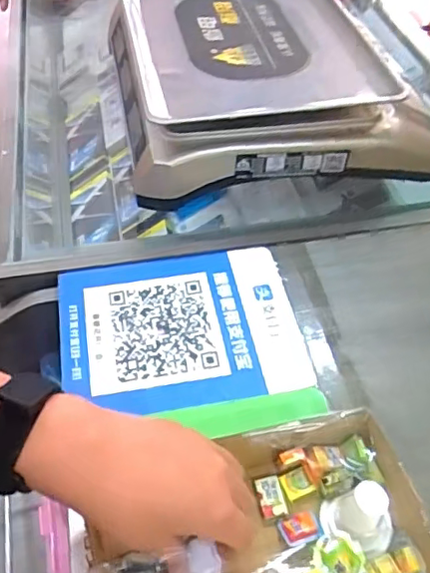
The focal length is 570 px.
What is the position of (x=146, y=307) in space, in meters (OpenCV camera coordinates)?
(-0.061, 0.019, 0.506)

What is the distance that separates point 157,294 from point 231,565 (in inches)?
8.95

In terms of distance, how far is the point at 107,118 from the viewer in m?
1.055

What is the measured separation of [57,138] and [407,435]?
2.817ft

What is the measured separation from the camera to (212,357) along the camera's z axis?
0.479 meters

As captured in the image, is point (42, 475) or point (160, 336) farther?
point (160, 336)

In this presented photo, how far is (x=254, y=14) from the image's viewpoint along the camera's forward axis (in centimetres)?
63.9

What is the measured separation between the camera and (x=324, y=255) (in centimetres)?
55.2

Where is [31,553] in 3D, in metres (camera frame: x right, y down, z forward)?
(-0.180, 0.260, 0.574)

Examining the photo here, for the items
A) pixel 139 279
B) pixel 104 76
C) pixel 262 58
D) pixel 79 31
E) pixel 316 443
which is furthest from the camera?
pixel 79 31

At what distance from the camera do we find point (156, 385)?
463 mm

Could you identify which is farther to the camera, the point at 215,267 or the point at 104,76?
the point at 104,76

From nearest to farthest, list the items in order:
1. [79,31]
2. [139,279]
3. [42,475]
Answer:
[42,475] → [139,279] → [79,31]

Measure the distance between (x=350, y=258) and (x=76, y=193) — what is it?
585 mm

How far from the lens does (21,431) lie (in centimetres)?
29.0

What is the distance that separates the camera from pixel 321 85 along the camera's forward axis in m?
0.561

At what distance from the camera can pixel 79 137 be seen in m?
1.066

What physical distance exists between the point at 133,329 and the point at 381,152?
0.292 meters

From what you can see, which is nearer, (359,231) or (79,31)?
(359,231)

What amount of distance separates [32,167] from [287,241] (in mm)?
640

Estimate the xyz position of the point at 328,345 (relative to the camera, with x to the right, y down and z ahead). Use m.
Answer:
(0.095, 0.049, 0.493)

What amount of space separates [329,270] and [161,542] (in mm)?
298

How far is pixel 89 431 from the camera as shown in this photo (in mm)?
302
